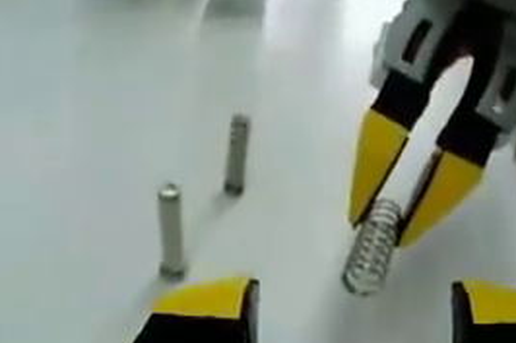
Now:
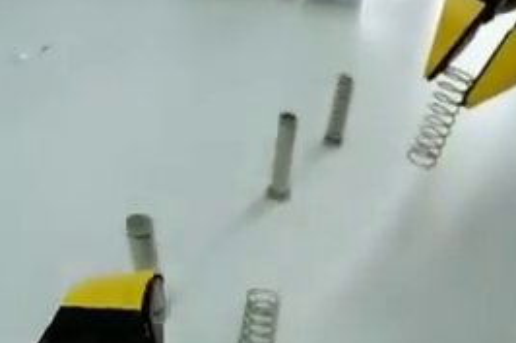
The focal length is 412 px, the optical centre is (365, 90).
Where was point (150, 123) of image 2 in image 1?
[34, 182]
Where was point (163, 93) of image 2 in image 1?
[49, 142]
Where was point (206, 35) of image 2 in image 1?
[98, 62]
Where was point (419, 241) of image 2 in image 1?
[348, 305]
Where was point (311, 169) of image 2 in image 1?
[211, 227]
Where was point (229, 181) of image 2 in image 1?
[122, 252]
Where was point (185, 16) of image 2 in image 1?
[77, 40]
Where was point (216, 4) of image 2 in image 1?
[111, 23]
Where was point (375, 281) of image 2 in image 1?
out of view
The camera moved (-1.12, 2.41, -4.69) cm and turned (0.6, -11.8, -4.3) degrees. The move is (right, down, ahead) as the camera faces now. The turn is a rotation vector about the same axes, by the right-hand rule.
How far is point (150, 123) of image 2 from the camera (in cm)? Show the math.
Match in image 1: (34, 182)
Lens distortion: too large to triangulate
Depth: about 30.1 cm
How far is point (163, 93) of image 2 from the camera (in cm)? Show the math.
Match in image 1: (49, 142)
Lens distortion: too large to triangulate
Depth: about 34.9 cm
